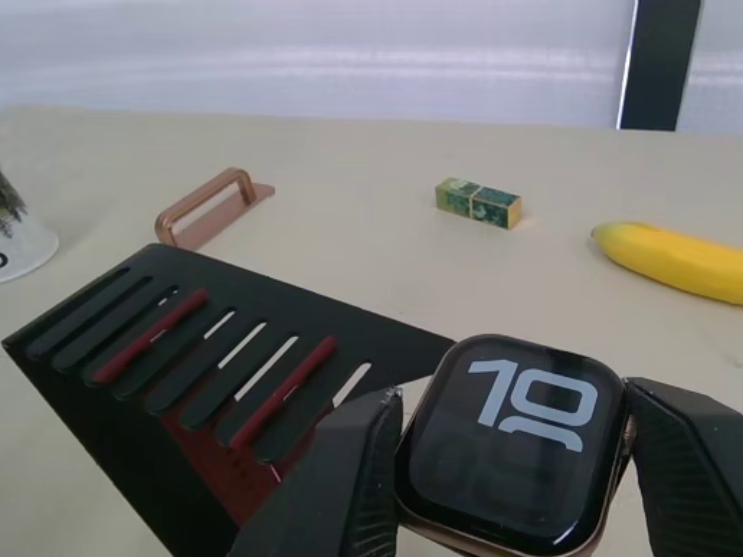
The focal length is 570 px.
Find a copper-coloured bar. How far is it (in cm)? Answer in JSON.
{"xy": [210, 205], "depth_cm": 51.1}
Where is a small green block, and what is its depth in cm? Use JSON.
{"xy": [477, 202], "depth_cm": 46.6}
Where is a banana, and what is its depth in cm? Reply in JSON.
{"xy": [736, 266], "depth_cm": 37.4}
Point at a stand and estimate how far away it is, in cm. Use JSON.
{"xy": [179, 379], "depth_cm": 13.1}
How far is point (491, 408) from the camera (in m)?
0.098
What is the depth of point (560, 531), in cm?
8.3
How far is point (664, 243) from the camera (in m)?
0.397
